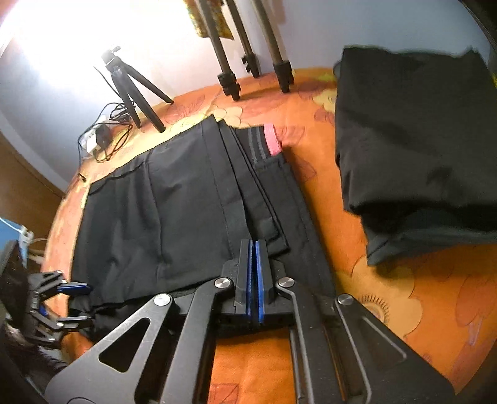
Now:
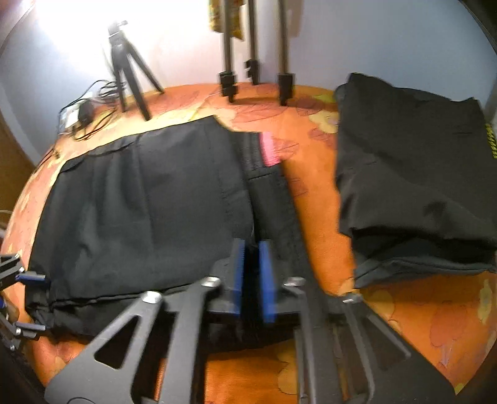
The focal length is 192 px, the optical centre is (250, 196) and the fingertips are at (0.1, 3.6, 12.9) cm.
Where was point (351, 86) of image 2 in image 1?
[345, 62]
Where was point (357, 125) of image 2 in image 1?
[354, 100]
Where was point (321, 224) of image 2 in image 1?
[332, 203]
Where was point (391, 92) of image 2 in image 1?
[388, 60]
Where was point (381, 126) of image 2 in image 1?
[378, 96]
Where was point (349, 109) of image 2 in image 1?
[344, 86]
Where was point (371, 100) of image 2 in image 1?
[367, 72]
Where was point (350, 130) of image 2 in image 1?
[347, 107]
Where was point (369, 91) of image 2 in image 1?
[364, 63]
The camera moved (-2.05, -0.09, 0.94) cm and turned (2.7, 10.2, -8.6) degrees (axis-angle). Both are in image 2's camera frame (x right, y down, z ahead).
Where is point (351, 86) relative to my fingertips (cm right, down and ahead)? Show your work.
In image 1: (345, 62)
Lens distortion: too large to triangulate
Depth by eye ≈ 19.1 cm
Right of the camera ≈ 13.0 cm
Down from the camera ≈ -14.1 cm
Offset = (right, down, depth) − fingertips = (13.0, -14.1, 19.1) − (0.1, 3.6, 12.9) = (12.9, -17.7, 6.2) cm
Between the fingers? no
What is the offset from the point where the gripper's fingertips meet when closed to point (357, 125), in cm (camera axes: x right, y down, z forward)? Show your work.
In image 1: (354, 100)
Lens distortion: too large to triangulate
Depth by eye ≈ 14.8 cm
Right of the camera ≈ 10.0 cm
Down from the camera ≈ -6.5 cm
Offset = (right, down, depth) − fingertips = (10.0, -6.5, 14.8) − (0.1, 3.6, 12.9) = (9.9, -10.1, 1.9) cm
Between the fingers? no
